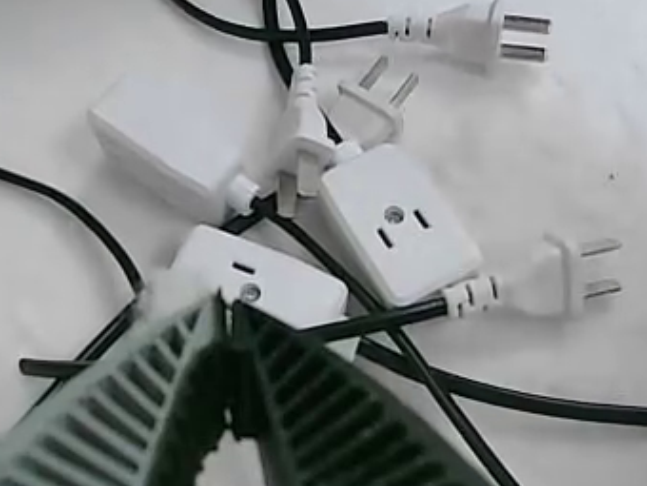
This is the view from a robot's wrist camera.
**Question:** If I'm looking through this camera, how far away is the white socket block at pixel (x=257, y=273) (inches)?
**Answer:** 9in

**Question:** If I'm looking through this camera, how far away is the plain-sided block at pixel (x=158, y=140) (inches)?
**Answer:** 9in

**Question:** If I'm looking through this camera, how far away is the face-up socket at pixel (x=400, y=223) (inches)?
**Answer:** 9in

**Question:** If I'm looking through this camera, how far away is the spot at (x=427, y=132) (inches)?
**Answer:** 10in

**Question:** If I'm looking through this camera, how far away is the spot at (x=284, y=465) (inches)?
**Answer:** 4in

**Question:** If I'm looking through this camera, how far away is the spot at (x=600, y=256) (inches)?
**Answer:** 9in

